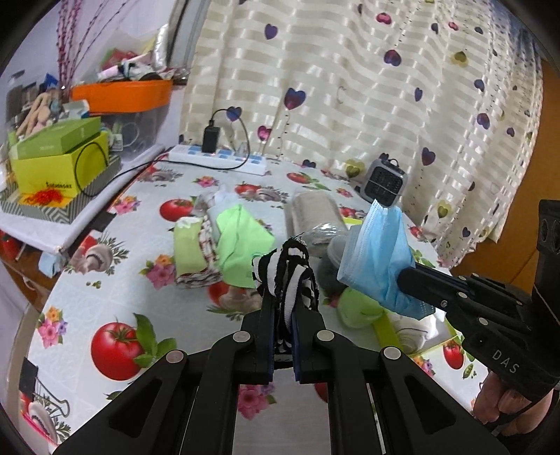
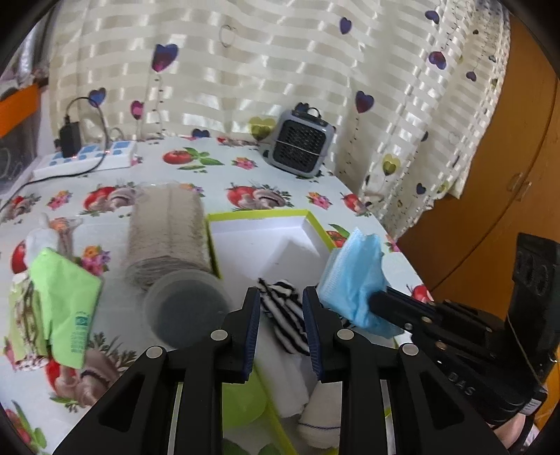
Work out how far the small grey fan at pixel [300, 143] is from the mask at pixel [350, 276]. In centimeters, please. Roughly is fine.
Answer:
~33 centimetres.
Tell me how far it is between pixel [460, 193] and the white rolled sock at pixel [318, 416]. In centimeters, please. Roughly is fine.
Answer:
~100 centimetres.
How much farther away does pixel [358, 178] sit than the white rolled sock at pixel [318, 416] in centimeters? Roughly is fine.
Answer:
~47 centimetres.
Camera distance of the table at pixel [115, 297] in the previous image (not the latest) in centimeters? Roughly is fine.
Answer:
~20 centimetres.
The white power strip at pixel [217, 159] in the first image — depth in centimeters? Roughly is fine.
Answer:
~49 centimetres.
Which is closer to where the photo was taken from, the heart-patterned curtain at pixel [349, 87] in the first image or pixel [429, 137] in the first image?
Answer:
The heart-patterned curtain at pixel [349, 87] in the first image.
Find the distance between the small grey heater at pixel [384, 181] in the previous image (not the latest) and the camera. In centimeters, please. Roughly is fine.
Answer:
~55 centimetres.
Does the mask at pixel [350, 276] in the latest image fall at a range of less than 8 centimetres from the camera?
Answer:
No.
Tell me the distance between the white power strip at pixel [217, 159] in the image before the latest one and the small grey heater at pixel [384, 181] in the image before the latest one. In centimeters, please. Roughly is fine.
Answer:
~46 centimetres.
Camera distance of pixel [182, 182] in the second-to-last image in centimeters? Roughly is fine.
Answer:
~41 centimetres.
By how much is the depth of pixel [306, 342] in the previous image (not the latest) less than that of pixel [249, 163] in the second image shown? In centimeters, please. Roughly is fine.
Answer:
37 centimetres.
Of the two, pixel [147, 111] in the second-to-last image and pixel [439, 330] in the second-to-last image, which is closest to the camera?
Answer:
Pixel [439, 330] in the second-to-last image.
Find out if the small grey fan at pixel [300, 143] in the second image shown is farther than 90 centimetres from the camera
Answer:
No.
